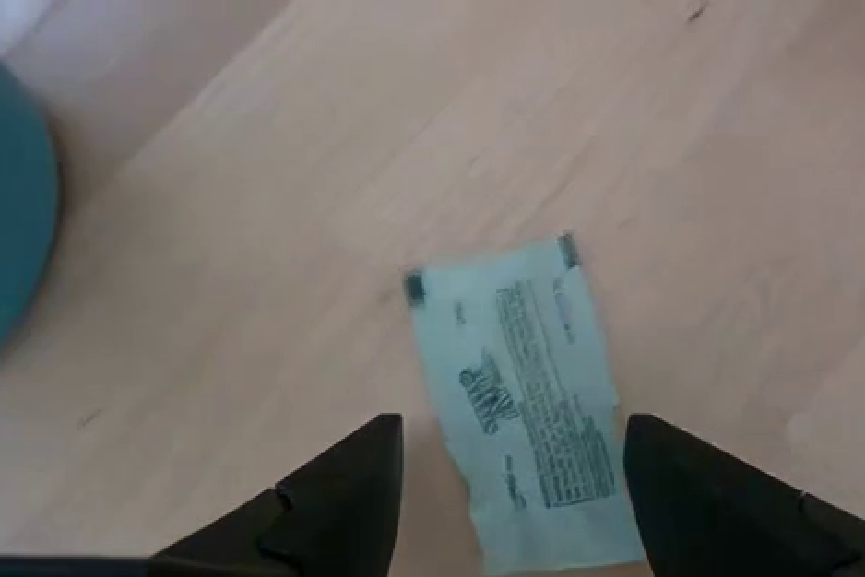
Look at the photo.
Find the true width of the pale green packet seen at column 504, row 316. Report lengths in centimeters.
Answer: 3 cm.
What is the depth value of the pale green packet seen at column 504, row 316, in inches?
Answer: 5 in.
